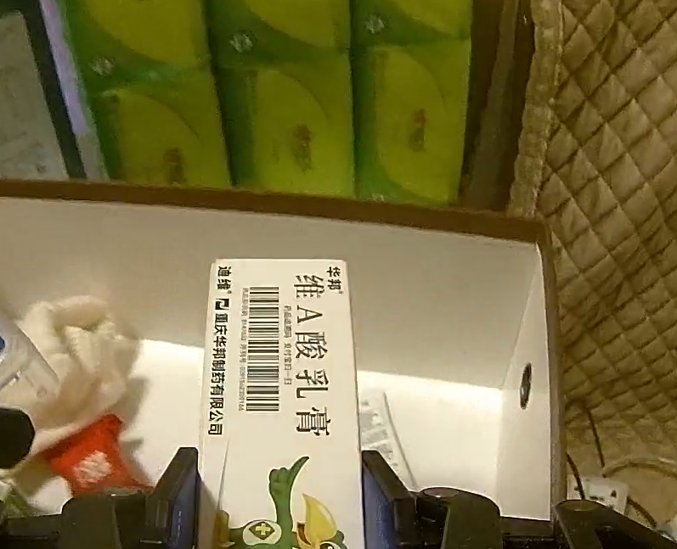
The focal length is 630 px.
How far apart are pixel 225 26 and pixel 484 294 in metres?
0.205

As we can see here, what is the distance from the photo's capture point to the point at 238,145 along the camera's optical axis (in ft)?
1.292

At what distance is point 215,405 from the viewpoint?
136 millimetres

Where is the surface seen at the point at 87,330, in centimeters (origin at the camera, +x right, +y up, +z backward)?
(-13.9, -3.0, -33.6)

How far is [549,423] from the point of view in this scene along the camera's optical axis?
0.209m

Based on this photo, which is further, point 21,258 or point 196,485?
point 21,258

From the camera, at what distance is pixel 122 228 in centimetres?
30.8

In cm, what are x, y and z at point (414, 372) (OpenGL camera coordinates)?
(4.2, -5.3, -34.5)

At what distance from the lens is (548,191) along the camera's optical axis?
1.612 feet

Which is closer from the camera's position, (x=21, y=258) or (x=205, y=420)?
(x=205, y=420)

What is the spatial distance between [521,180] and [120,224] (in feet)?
1.036

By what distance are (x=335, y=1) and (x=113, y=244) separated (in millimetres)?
186

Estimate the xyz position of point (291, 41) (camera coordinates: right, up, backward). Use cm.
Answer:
(-2.5, 13.7, -35.6)

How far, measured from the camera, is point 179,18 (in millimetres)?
330

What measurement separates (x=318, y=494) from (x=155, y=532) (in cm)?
4.1

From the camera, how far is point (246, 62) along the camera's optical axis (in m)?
0.357

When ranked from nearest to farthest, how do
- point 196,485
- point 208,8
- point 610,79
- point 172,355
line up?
point 196,485 < point 208,8 < point 172,355 < point 610,79

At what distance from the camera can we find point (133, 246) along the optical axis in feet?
1.033

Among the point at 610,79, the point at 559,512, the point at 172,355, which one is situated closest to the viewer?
the point at 559,512

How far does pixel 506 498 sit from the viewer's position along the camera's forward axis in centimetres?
26.2

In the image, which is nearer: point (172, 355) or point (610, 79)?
point (172, 355)

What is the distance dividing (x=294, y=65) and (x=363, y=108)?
0.188 ft

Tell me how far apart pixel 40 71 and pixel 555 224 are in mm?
418
